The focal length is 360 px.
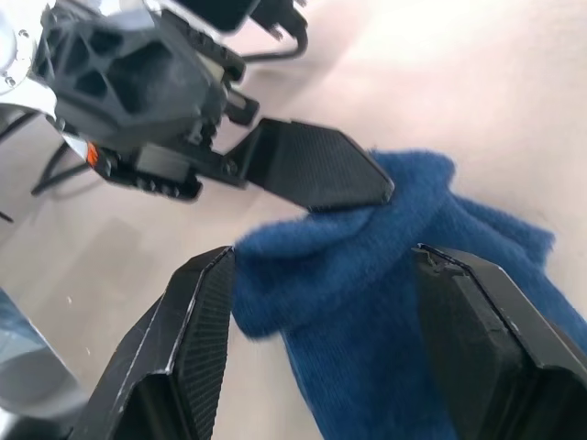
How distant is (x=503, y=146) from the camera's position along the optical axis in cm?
15.5

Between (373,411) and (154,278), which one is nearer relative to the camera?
(373,411)

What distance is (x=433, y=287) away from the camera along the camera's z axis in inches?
3.33

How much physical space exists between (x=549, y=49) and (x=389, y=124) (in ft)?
0.278

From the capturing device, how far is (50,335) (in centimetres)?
19.6

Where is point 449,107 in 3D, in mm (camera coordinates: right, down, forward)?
(80, -56, 174)

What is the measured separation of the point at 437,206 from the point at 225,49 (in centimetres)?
9.8

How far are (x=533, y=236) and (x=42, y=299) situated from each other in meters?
0.253

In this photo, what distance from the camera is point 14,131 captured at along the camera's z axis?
1.042 feet

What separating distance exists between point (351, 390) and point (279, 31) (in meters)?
0.161

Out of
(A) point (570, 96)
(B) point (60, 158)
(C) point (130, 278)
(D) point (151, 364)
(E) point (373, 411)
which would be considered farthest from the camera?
(B) point (60, 158)

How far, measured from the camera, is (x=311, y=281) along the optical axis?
0.111m

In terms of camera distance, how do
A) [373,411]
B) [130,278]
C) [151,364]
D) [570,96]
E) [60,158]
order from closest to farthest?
[151,364], [373,411], [570,96], [130,278], [60,158]

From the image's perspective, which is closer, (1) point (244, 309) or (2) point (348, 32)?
(1) point (244, 309)

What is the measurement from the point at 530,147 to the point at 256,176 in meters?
0.118

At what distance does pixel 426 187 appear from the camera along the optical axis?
111 millimetres

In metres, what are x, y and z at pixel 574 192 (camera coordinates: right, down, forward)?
(0.111, -0.011, 0.136)

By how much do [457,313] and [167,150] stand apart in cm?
10.7

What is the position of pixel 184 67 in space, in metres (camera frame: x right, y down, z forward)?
(-0.020, -0.030, 0.070)

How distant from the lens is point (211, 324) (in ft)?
0.248

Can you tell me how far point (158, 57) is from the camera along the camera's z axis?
69 millimetres

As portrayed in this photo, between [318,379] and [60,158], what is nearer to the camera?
[318,379]

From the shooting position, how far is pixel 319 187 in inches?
4.80
